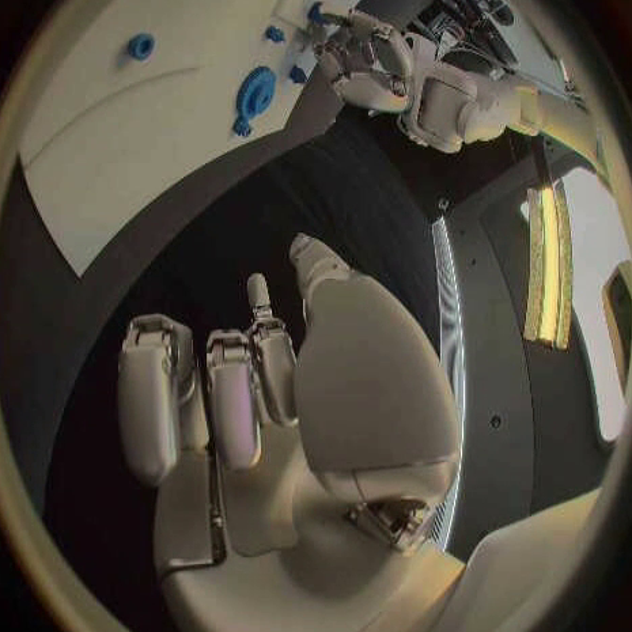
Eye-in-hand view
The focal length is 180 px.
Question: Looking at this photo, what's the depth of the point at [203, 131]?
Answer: 0.140 m

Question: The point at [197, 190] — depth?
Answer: 0.215 m

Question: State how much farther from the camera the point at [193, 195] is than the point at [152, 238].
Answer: 0.034 m

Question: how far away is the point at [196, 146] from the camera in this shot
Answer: 0.148 m

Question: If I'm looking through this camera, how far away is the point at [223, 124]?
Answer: 0.160 m

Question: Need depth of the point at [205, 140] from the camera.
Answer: 0.155 m

